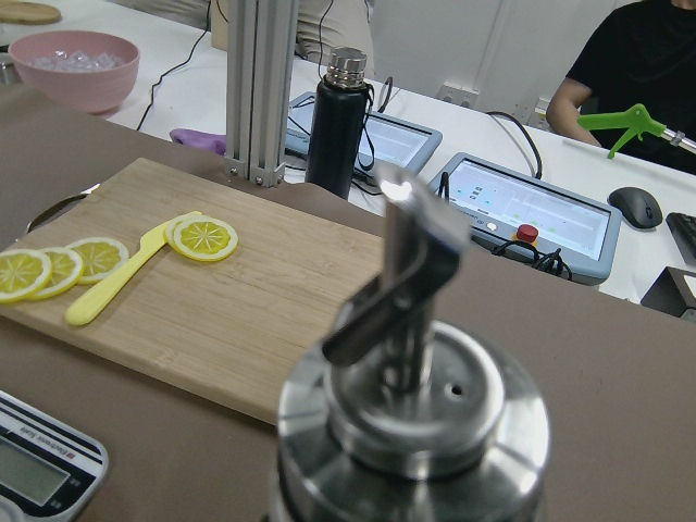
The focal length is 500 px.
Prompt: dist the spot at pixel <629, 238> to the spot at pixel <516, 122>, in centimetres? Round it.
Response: 37 centimetres

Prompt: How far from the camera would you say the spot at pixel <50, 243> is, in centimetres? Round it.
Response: 45 centimetres

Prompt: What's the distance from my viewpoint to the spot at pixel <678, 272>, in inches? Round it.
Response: 26 inches

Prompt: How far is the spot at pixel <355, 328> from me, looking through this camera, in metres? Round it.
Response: 0.15 metres

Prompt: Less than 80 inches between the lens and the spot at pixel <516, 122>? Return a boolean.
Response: true

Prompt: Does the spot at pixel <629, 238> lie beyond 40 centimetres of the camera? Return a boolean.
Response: true

